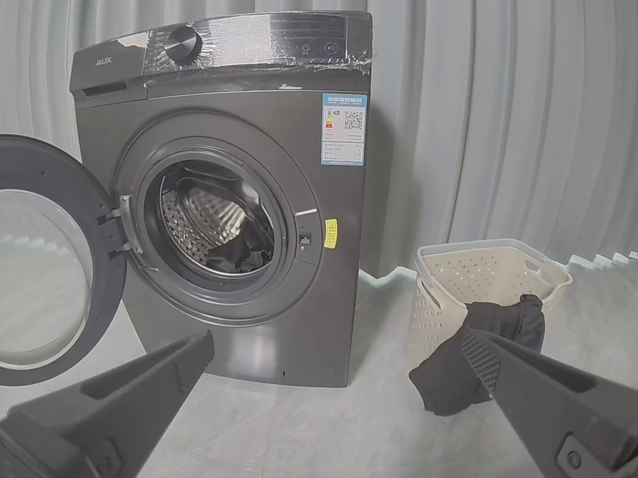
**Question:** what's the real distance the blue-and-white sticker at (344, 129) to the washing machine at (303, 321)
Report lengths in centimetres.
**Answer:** 39.8 cm.

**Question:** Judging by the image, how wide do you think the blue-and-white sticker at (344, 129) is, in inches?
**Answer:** 2.7 in.

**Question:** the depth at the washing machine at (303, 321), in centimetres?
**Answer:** 53.5 cm.

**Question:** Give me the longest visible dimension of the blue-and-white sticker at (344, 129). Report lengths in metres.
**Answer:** 0.110 m.

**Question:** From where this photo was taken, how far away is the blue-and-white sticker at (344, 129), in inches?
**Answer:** 15.9 in.

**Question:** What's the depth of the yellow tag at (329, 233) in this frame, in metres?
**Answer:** 0.463 m.

